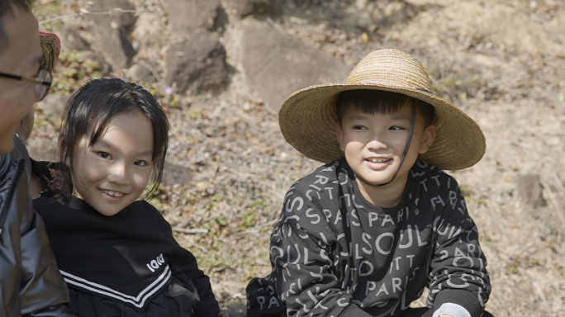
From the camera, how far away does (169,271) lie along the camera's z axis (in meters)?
2.64

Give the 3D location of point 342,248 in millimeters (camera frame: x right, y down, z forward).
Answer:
(273, 412, 2734)

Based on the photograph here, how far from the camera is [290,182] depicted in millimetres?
4531

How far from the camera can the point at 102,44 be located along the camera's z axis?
5.32 meters

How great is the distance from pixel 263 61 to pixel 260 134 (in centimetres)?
87

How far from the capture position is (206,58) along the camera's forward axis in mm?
5371

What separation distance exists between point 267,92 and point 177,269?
299 cm

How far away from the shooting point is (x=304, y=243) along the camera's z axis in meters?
2.68

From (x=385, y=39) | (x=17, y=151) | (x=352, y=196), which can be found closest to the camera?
(x=17, y=151)

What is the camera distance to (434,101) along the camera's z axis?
263cm

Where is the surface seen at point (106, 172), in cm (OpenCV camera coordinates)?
(-69, 6, 235)

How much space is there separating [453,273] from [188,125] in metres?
2.71

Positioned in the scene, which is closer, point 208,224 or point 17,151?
point 17,151

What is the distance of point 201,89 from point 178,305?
3.07m

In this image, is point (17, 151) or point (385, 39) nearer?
point (17, 151)

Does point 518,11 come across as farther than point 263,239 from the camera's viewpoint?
Yes

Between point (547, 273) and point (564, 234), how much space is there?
451 mm

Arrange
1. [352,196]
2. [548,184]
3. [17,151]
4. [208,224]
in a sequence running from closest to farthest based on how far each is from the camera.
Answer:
[17,151] < [352,196] < [208,224] < [548,184]

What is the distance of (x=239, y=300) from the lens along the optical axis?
358 centimetres

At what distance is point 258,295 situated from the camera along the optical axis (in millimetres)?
3000

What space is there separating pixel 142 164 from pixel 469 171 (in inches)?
136

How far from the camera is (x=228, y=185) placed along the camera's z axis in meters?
4.36

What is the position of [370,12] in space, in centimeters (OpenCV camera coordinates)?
(102, -169, 695)
